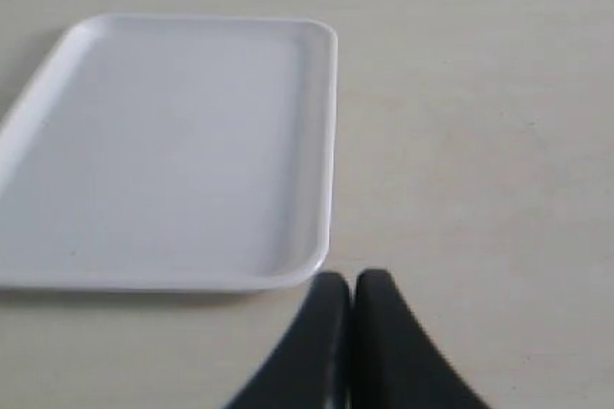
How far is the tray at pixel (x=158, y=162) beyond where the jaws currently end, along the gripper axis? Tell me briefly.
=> About 27.6cm.
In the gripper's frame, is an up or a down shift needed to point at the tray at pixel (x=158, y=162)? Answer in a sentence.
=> You'd move down.
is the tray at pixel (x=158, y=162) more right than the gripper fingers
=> No
